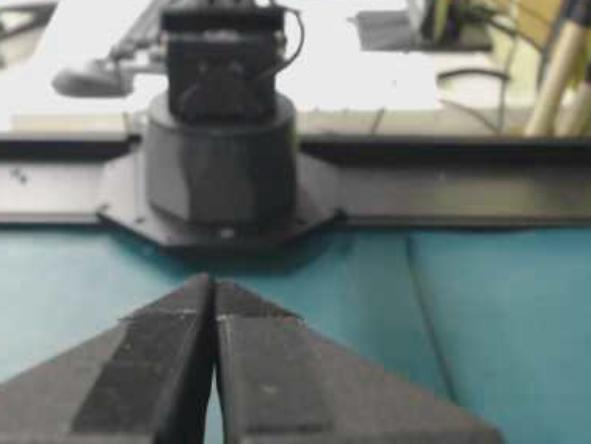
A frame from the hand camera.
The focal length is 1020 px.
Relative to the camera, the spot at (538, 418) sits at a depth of 0.603 meters.
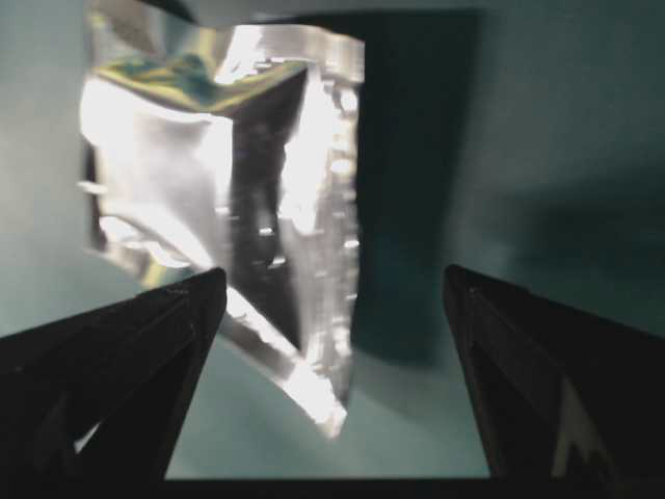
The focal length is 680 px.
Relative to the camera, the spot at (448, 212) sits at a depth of 0.177 meters.
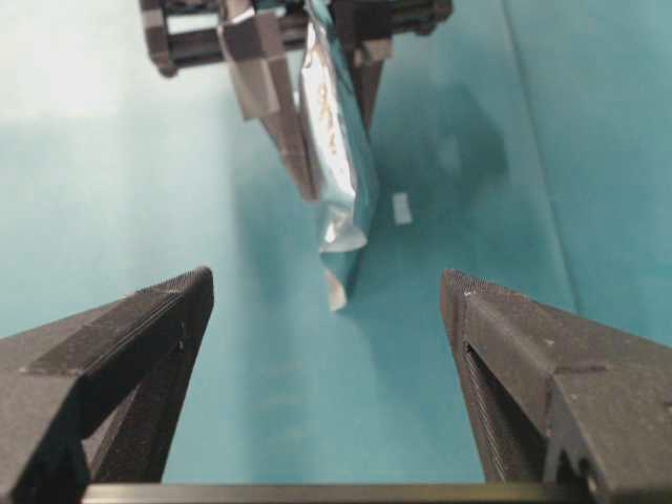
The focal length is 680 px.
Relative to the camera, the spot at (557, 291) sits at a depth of 0.384 meters.
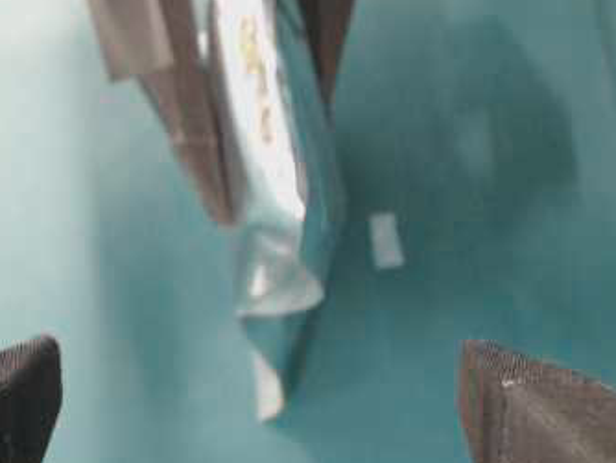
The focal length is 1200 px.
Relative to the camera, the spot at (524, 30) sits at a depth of 0.431 meters.
